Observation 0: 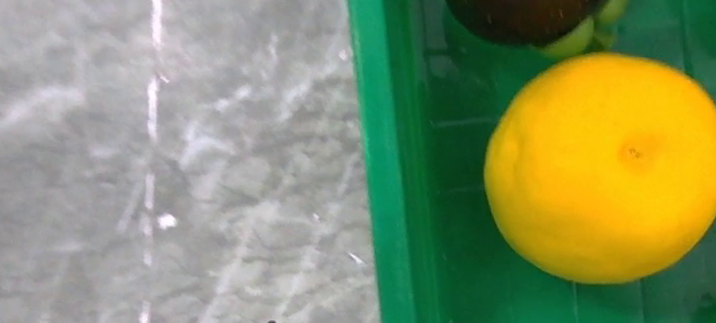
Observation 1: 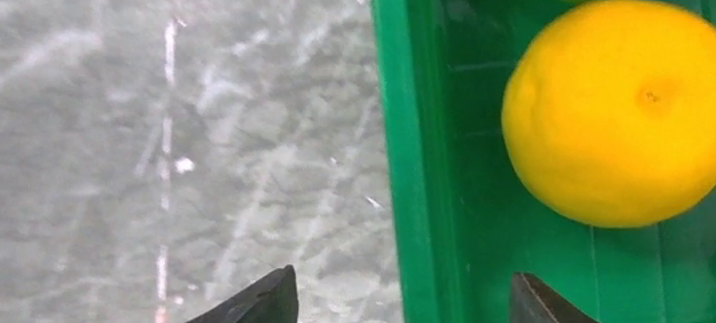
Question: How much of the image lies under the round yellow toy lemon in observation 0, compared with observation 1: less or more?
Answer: Less.

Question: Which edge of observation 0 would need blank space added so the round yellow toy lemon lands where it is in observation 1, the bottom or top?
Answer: Bottom.

